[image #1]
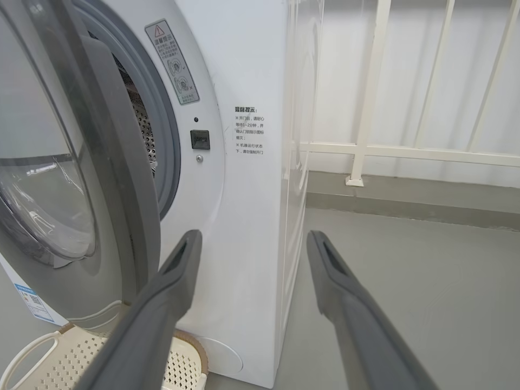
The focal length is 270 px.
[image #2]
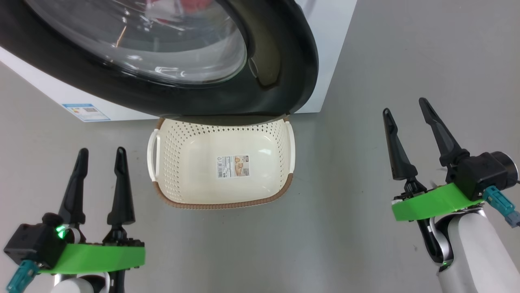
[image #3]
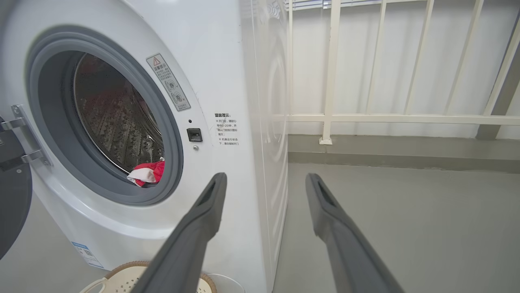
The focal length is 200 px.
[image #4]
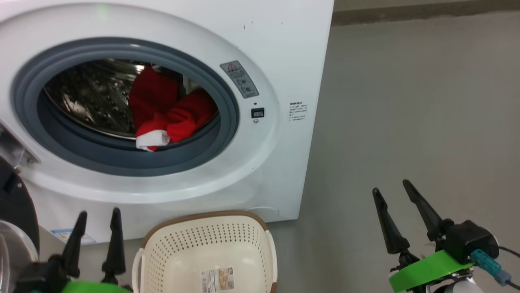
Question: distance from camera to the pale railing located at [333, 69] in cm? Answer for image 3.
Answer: The distance between the lens and the pale railing located at [333, 69] is 104.2 cm.

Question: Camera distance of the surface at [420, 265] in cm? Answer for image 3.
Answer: The surface at [420, 265] sits 58.0 cm from the camera.

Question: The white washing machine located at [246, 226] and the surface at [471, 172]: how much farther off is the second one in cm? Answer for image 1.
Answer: The range offset of the surface at [471, 172] beyond the white washing machine located at [246, 226] is 91.3 cm.

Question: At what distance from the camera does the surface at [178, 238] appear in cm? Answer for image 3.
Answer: Measured from the camera, the surface at [178, 238] is 7.0 cm away.

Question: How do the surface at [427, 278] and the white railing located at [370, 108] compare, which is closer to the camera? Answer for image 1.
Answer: Of the surface at [427, 278] and the white railing located at [370, 108], the shallower in depth is the surface at [427, 278].

